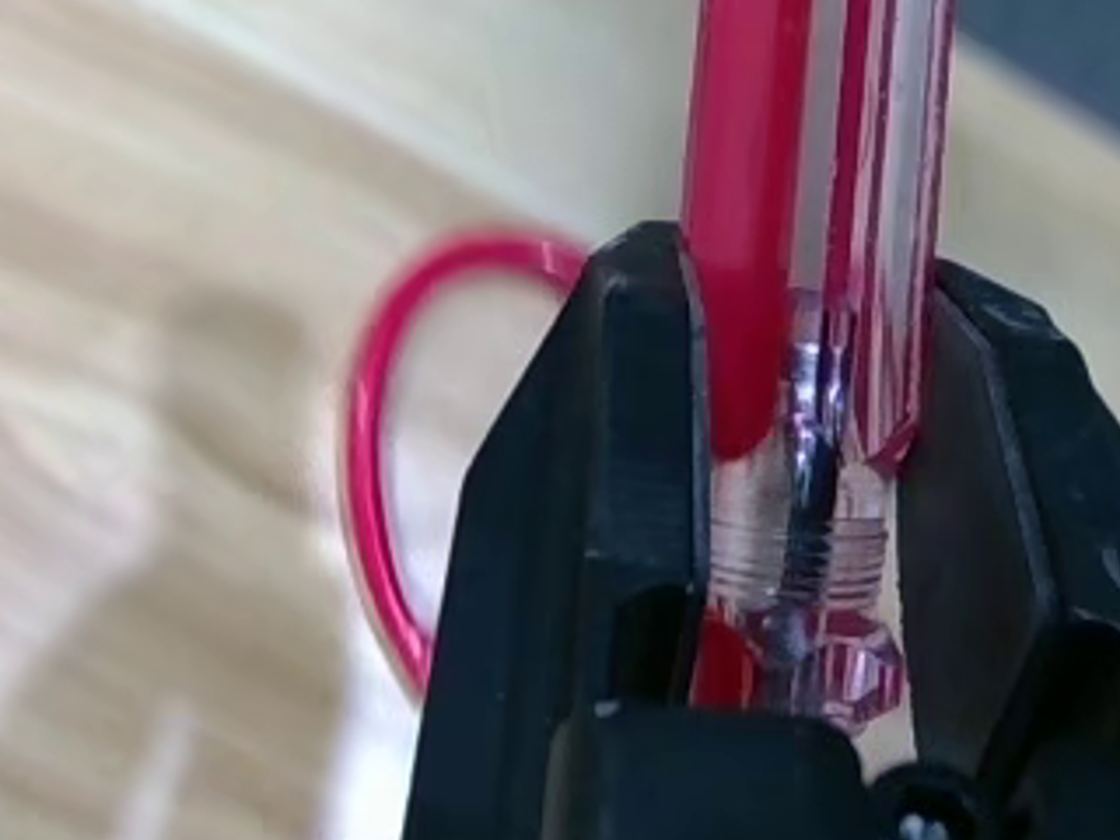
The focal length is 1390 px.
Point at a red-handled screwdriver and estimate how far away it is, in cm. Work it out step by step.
Position in the image: (817, 75)
Opposite edges: (685, 202), (937, 221)
Apparent size = sqrt((937 - 685)^2 + (221 - 202)^2) = 253 px
Actual size ≈ 2.2 cm
Distance from the camera = focal length * actual size / apparent size = 1390 * 2.2 / 253 = 12.1 cm
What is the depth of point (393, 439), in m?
0.24
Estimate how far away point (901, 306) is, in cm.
11.5
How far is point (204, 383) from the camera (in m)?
0.23
